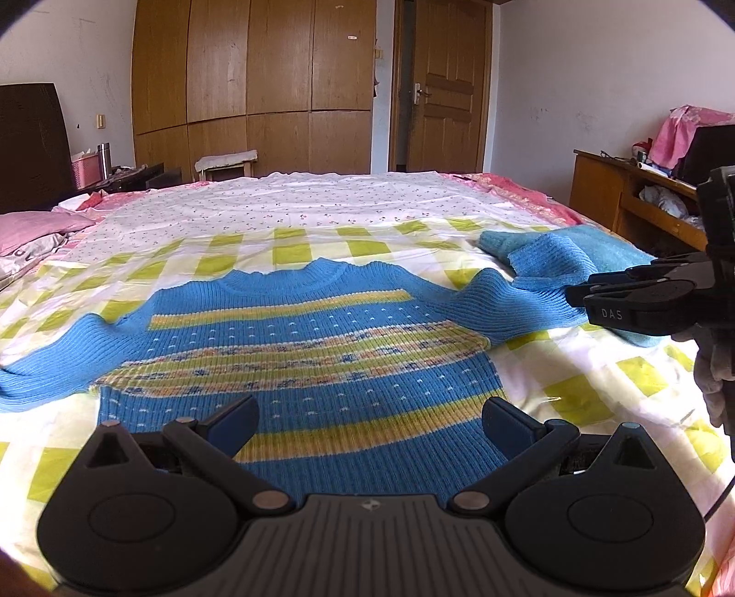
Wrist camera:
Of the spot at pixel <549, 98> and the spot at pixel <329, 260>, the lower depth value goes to the spot at pixel <329, 260>.
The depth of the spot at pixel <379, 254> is 48.2 centimeters.
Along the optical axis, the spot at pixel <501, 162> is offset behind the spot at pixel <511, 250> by 229.4 centimeters.
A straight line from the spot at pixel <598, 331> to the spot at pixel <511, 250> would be 18.1 centimeters long.
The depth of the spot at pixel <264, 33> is 156.0 centimeters.
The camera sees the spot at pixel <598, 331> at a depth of 34.2 centimeters.
